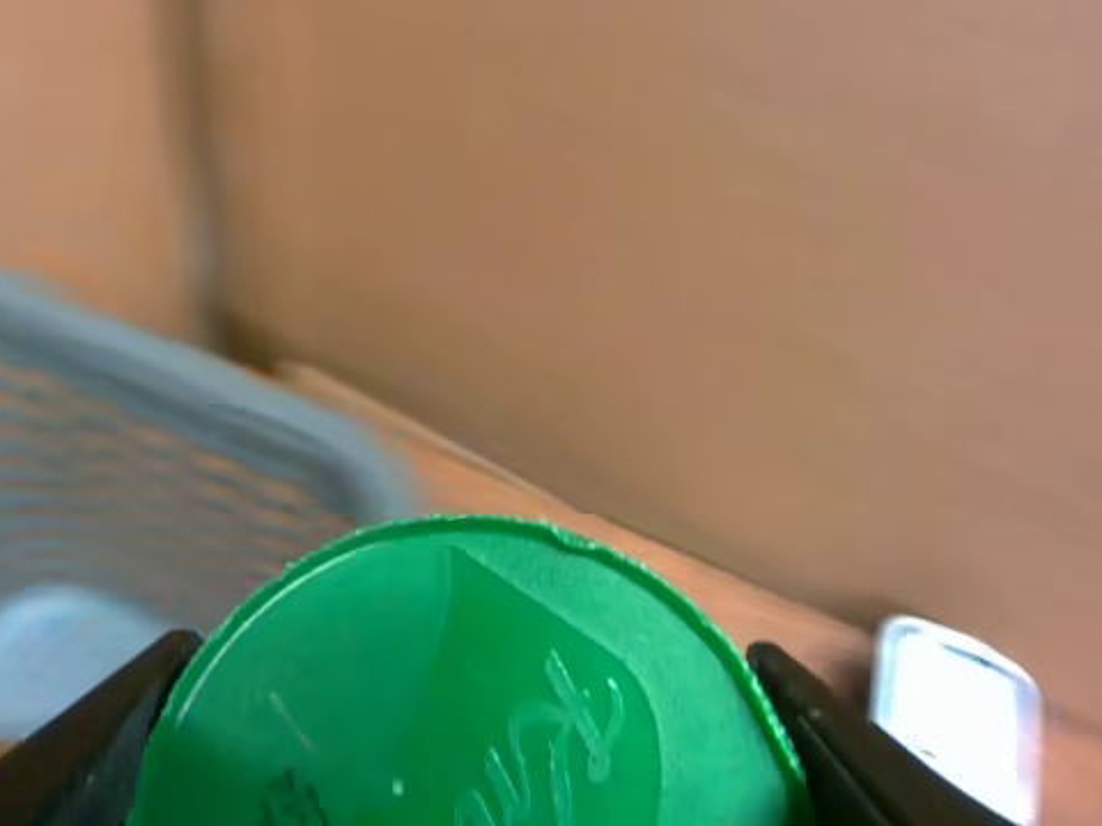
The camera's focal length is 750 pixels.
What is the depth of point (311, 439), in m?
0.323
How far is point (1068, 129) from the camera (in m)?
0.361
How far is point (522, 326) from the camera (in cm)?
59.7
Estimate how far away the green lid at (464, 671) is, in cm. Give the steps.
True span ≈ 5.6 cm
Endpoints: (187, 671), (747, 671)
Span in pixels = 747 − 187 = 560 px
Depth = focal length × true span / span in pixels = 750 × 5.6 / 560 = 7.5 cm
